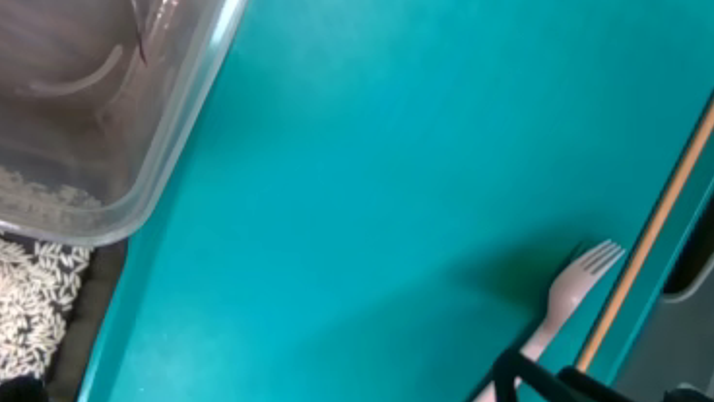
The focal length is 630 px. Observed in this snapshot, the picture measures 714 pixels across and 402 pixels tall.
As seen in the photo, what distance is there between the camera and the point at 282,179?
30.1 cm

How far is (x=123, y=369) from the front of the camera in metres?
0.307

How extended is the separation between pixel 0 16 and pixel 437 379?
287mm

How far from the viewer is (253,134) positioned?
28.9 centimetres

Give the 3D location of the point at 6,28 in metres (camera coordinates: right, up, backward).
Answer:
(-0.137, 0.068, -0.244)

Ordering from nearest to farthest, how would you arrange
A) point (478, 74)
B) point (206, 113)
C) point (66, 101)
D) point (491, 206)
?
point (66, 101)
point (206, 113)
point (478, 74)
point (491, 206)

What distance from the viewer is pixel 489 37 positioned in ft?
1.016

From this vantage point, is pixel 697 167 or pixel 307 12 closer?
pixel 307 12

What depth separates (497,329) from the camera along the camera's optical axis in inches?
14.68

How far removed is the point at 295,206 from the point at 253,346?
78mm

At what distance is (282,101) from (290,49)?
2.4 cm

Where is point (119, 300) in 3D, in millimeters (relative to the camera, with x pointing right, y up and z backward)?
(-107, -45, -284)

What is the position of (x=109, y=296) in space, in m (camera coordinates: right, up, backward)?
(-0.113, -0.043, -0.288)

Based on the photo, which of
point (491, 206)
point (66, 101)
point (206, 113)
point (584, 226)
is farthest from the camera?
point (584, 226)

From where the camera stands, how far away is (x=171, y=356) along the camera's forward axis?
12.33 inches

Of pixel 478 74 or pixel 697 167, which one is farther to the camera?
pixel 697 167

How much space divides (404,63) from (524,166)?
92 millimetres

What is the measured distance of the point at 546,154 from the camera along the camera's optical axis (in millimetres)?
342

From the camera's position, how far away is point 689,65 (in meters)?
0.351

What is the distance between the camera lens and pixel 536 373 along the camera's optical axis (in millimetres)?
296

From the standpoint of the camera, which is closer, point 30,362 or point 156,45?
point 156,45

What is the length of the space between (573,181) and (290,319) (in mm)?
174

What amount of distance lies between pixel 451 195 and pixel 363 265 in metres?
0.059
